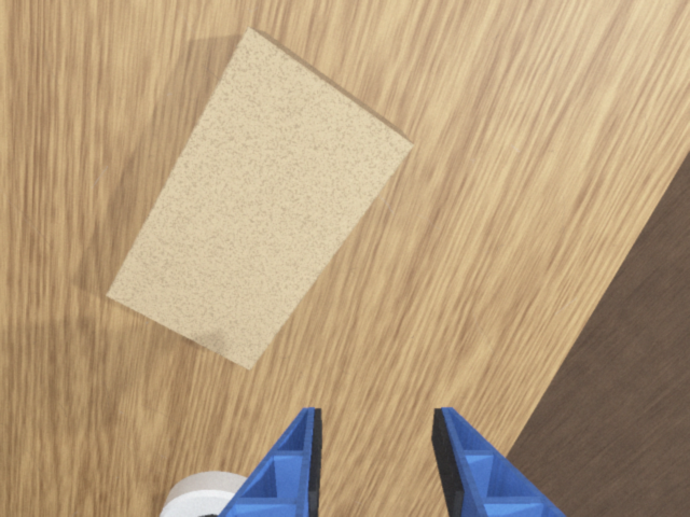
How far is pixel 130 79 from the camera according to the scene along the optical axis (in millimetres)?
242

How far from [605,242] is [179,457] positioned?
34.0 centimetres

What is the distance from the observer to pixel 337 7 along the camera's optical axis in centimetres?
22.8

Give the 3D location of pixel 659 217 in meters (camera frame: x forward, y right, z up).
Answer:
(0.993, 0.688, 0.091)

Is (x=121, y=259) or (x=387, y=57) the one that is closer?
(x=387, y=57)

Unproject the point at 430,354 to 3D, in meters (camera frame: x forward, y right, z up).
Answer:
(0.314, 0.059, -0.067)

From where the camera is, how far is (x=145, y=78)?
242mm

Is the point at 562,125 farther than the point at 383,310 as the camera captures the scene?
No

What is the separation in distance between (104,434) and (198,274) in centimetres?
19.6

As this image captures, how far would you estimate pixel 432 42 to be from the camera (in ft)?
0.770

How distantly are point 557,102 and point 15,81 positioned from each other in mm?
292

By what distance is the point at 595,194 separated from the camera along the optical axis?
0.878ft

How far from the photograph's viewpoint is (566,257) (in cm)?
28.4

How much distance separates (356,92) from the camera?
0.802ft

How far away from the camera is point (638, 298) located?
107.6 centimetres

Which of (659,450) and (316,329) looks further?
(659,450)

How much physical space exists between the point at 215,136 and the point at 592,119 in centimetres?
20.2
